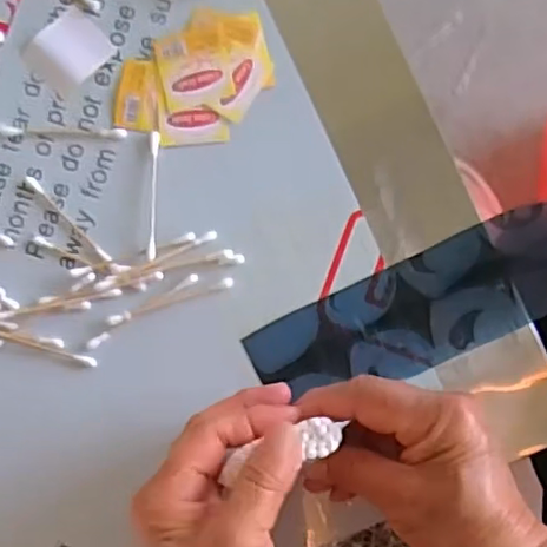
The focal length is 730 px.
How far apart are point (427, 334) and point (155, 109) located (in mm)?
199

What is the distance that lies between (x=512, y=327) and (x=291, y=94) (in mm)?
177

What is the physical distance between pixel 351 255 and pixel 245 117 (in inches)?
3.85

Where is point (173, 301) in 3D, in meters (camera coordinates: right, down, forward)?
(-0.055, 0.018, 0.415)

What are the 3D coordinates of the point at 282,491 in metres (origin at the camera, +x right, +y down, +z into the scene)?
(0.004, 0.094, 0.302)

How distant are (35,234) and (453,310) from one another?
0.788 feet

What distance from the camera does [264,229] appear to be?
1.384 ft

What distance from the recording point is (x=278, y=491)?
0.299 metres

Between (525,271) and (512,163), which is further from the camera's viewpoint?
(512,163)

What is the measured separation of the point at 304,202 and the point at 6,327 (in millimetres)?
183

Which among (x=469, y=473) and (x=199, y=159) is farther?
(x=199, y=159)

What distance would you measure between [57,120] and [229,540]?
27.4cm

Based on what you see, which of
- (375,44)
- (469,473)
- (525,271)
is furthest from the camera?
(375,44)

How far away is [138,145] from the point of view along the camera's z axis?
0.439m

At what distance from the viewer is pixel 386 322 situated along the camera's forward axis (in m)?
0.401

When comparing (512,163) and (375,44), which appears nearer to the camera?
(375,44)

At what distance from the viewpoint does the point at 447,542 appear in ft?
0.975

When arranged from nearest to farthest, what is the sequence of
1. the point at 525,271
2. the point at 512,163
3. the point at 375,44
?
the point at 525,271
the point at 375,44
the point at 512,163

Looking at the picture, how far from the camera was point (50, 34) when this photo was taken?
1.504 ft

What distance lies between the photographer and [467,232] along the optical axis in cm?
40.7

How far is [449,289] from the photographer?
1.320ft

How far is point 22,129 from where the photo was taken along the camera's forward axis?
1.465 feet

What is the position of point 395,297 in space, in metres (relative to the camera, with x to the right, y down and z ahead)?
(0.067, 0.015, 0.404)
